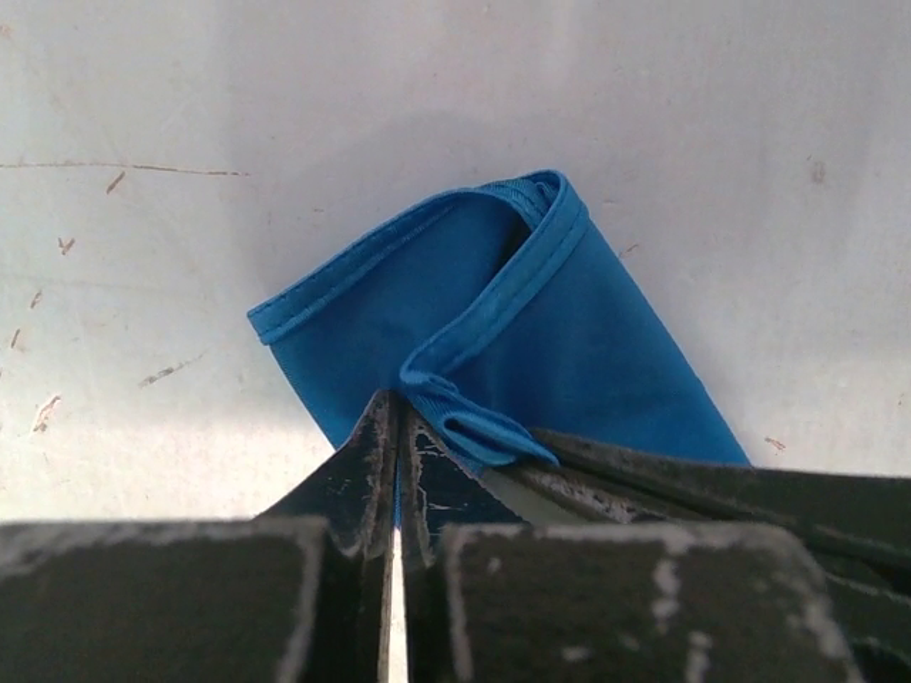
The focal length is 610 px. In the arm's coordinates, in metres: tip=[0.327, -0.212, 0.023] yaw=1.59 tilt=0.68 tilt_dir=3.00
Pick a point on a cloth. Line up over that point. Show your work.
Cloth: pixel (477, 312)
Going straight down, the gripper lands at: (394, 399)
Gap right in the image ≈ 0.017 m
Gap up in the image ≈ 0.027 m
Image right, in the arm's axes = (cos(yaw), sin(yaw)) = (cos(1.59), sin(1.59)) = (-0.019, 1.000)
Image up, in the arm's axes = (-sin(yaw), cos(yaw)) = (-1.000, -0.019)
Move = gap right · image right + gap up · image up = 0.017 · (-0.019, 1.000) + 0.027 · (-1.000, -0.019) = (-0.027, 0.016) m
New position = tip + move = (0.327, -0.212) + (-0.027, 0.016) = (0.300, -0.196) m
Length of the move = √((-0.027)² + 0.016²) = 0.031 m
Lined up to begin with (within 0.02 m)? 0.031 ≥ 0.02, so no
